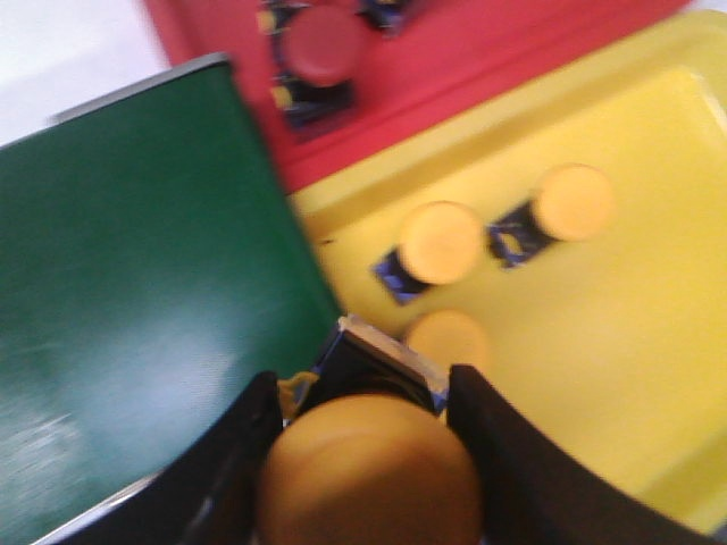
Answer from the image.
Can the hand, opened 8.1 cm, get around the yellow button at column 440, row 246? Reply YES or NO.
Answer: YES
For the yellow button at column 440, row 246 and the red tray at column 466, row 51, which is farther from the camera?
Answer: red tray
